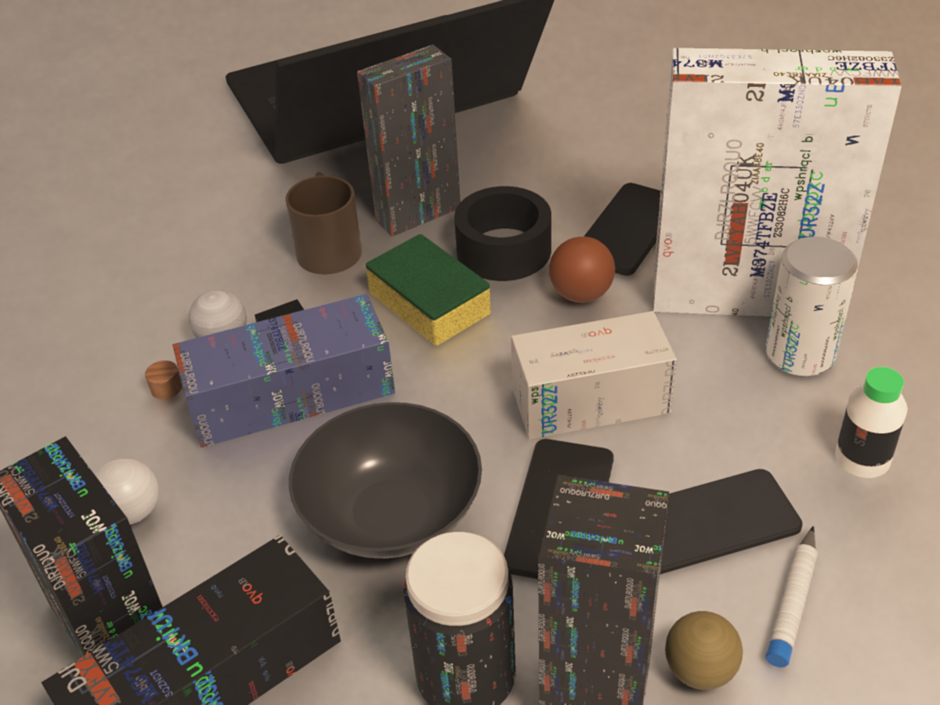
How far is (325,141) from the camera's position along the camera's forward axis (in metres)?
1.396

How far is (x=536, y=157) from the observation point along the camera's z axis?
1388 mm

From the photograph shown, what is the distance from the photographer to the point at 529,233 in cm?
120.6

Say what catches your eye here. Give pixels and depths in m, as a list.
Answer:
- sponge (428, 289): 1.161 m
- cylinder (164, 379): 1.111 m

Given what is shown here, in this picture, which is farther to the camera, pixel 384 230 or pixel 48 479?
pixel 384 230

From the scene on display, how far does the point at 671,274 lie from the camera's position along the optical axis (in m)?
1.145

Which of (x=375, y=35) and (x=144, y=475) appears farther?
(x=375, y=35)

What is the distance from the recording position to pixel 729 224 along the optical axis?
3.595 ft

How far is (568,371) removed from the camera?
1.027 meters

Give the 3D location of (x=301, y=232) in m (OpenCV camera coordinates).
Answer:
(-0.175, -0.125, 1.216)

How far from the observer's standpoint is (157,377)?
1.113 metres

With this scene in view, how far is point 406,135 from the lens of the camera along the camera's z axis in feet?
3.993

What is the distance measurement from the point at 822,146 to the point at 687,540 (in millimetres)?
365

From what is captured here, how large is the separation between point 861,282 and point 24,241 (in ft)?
2.988

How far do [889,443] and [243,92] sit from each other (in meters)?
0.922

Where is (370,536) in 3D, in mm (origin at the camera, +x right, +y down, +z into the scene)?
(-84, 155, 990)

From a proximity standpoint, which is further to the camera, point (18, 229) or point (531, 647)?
point (18, 229)

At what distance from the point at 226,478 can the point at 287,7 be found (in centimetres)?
88.4
